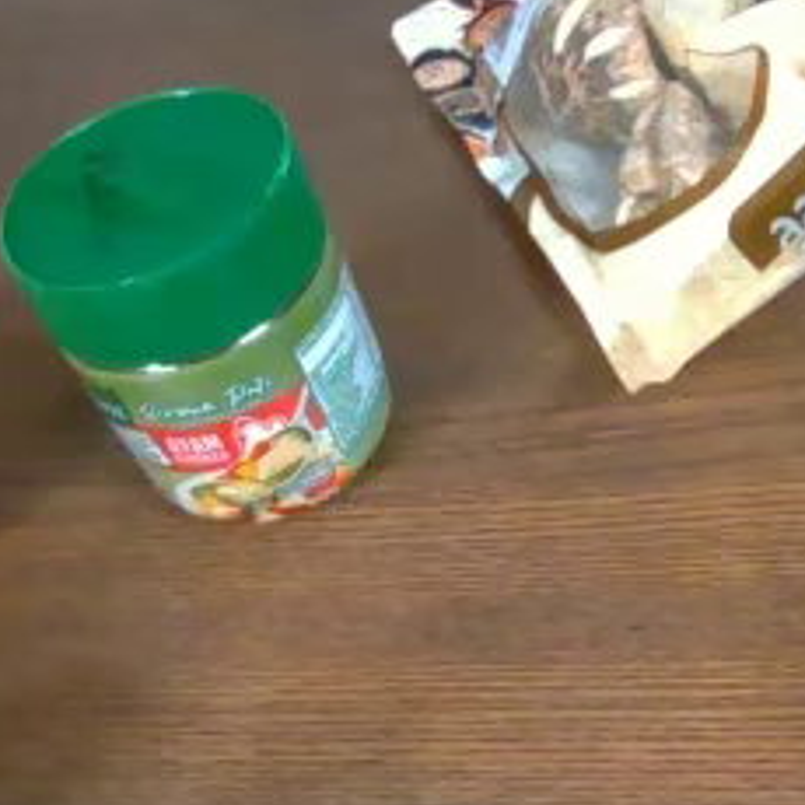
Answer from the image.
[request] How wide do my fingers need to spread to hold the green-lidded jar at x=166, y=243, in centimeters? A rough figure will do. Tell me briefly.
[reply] Probably around 6cm.
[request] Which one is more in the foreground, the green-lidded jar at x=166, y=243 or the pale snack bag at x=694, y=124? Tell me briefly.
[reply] I'd say the green-lidded jar.
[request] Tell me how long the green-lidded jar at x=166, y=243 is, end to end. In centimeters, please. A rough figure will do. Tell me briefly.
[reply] 10cm, roughly.
